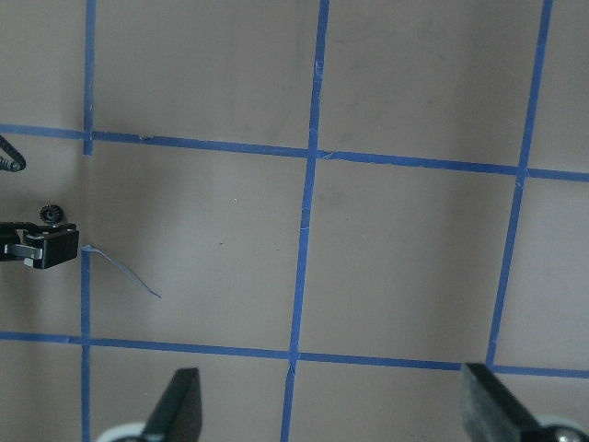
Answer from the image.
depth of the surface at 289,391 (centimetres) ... 52
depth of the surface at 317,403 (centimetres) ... 52
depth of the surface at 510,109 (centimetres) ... 47
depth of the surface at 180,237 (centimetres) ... 48
